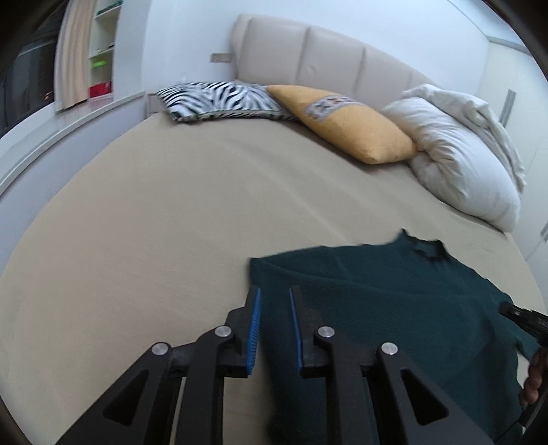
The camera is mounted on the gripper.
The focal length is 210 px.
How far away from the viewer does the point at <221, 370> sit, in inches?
Approximately 2.5in

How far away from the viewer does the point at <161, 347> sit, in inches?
Approximately 2.5in

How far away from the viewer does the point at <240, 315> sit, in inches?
Approximately 3.6in

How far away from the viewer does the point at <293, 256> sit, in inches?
Approximately 7.9in

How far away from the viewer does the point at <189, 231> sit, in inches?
Approximately 8.3in

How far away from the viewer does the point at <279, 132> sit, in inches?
Approximately 19.0in

